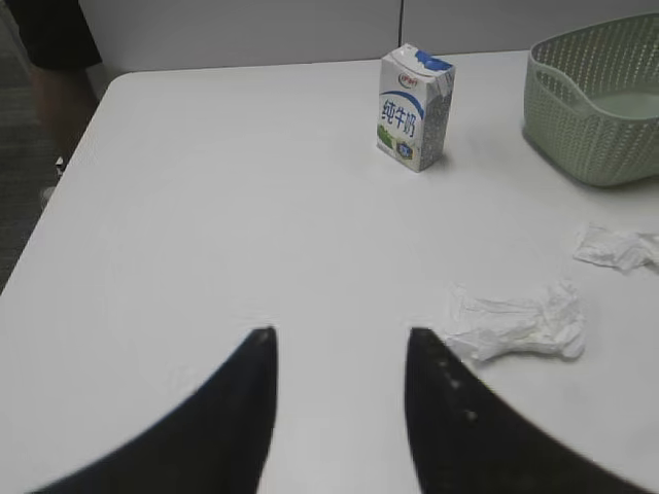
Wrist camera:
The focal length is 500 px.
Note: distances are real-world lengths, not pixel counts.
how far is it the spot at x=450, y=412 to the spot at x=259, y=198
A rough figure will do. About 44 cm, straight-line.
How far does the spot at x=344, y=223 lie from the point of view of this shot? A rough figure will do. It's 48 cm away.
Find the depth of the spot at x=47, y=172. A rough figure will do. About 165 cm from the camera.
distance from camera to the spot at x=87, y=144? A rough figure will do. Close to 58 cm.
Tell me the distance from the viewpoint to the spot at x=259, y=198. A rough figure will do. Roughly 51 cm.
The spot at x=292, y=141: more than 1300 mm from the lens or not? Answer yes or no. no
